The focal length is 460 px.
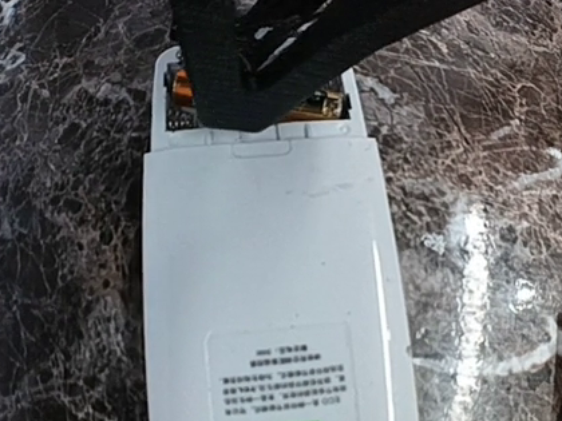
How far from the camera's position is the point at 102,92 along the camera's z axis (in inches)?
4.98

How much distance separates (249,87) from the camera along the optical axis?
8.9cm

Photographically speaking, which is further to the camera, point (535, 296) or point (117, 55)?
point (117, 55)

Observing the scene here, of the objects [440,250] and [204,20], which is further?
[440,250]

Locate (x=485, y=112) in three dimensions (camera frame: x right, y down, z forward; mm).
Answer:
(62, -31, 130)

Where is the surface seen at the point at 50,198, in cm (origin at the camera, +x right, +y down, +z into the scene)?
(-6.3, -0.4, 11.4)

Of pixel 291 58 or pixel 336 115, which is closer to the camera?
pixel 291 58

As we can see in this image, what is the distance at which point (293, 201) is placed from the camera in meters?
0.098

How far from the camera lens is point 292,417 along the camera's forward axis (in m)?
0.082

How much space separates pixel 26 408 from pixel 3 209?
0.180 ft

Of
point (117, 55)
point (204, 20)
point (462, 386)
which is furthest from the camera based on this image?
point (117, 55)

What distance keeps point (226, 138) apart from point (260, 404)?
0.059 meters

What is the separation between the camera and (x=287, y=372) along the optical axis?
85 mm

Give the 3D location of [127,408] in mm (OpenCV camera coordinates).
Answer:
(-36, 46, 97)

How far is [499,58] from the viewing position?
0.139m

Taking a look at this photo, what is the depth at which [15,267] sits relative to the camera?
0.107 metres

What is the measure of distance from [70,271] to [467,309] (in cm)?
10.2

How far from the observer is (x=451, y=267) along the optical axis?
11.3 cm

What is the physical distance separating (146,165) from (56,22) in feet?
0.264

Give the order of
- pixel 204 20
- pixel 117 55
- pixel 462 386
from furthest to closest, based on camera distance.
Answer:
pixel 117 55 → pixel 462 386 → pixel 204 20

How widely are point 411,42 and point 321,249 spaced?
8.3 centimetres

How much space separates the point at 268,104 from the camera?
0.093m

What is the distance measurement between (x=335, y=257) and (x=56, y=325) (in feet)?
0.231
